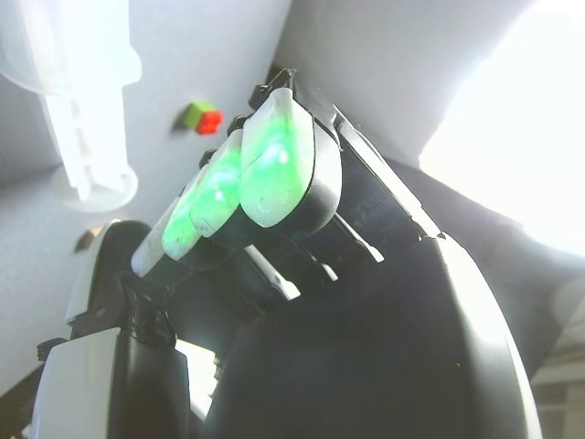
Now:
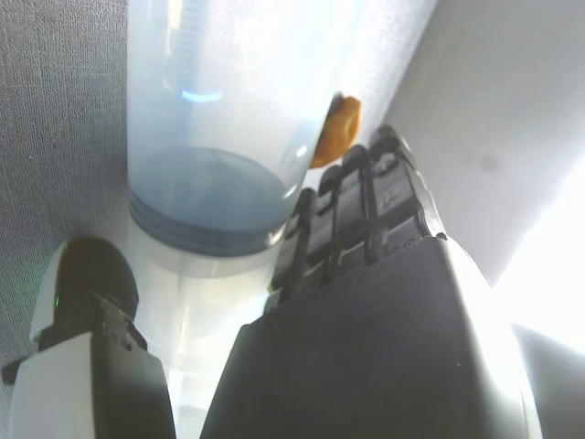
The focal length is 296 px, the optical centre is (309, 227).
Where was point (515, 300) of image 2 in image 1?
[438, 156]
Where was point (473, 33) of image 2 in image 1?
out of view
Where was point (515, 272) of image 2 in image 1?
[442, 128]
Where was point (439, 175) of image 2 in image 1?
[382, 16]
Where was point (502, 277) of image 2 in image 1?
[430, 133]
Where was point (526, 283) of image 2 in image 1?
[450, 139]
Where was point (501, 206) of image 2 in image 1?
[437, 55]
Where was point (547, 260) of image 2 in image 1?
[471, 116]
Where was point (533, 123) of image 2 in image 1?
out of view
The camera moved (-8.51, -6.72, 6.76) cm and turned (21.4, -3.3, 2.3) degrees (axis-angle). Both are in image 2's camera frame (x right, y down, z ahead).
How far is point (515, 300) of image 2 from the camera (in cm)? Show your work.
Same point in image 1: (438, 156)
Lens distortion: small
With the camera's turn undone = (438, 156) rotated by (-21.4, 3.3, -2.3) degrees = (455, 262)
Parallax in x = 455 - 515 = -60 px
Pixels from centre = 455 - 309 = 146 px
Depth = (focal length × move right - pixels from centre × move ahead) / parallax = (296 × (-8.51) - 146 × 6.76) / (-60) = (-2518.96 - 986.96) / (-60) = -3505.92 / (-60) = 58.4 cm
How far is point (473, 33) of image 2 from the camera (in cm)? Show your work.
Same point in image 1: out of view, so can't triangulate
Estimated depth ≈ 41.7 cm
